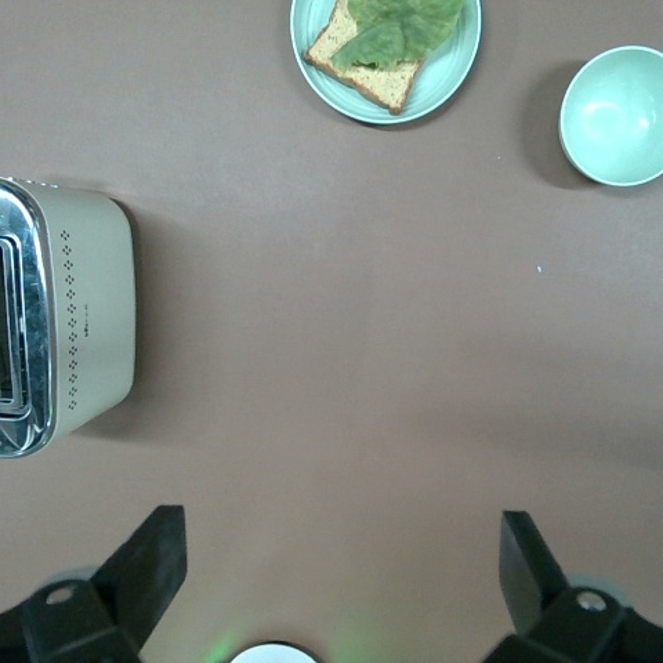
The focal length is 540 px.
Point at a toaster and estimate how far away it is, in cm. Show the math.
Location: (33, 293)
Edge pixels: (33, 183), (33, 450)
Size in pixels = 450 - 183 = 267 px
Actual size ≈ 24.0 cm
Depth = focal length * actual size / size in pixels = 540 * 24.0 / 267 = 48.5 cm
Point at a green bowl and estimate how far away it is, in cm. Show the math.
Location: (629, 102)
Edge pixels: (627, 46), (627, 185)
Size in pixels = 185 - 46 = 139 px
Actual size ≈ 13.6 cm
Depth = focal length * actual size / size in pixels = 540 * 13.6 / 139 = 52.8 cm
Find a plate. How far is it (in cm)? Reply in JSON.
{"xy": [448, 65], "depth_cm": 57.6}
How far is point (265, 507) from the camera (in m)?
0.676
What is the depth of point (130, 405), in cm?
65.6
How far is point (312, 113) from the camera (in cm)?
59.4
